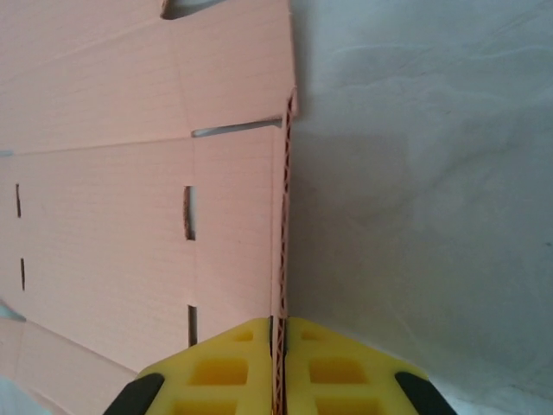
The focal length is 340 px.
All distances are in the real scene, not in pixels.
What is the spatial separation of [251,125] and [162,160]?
1.65 inches

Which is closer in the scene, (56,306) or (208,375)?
(208,375)

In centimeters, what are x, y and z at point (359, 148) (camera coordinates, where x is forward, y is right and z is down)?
(9.1, 2.3, -1.6)

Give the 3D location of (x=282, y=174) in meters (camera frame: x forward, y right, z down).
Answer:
(0.103, 0.003, -0.010)

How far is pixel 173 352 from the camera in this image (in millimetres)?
138

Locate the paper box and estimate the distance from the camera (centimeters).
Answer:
(104, 216), 15.5 centimeters

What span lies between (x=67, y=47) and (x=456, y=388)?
0.657 ft

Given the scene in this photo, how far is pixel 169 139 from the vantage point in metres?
0.127

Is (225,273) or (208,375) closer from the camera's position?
(208,375)

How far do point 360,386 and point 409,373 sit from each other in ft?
0.035

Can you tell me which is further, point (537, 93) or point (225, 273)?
point (225, 273)

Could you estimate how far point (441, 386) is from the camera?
3.43 inches

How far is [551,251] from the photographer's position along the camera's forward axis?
0.236ft

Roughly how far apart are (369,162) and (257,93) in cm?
4.1

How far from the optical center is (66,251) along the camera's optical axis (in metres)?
0.177

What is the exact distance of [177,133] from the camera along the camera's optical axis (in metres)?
0.125

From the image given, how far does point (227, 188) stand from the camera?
0.115m

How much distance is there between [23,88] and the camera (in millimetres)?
184
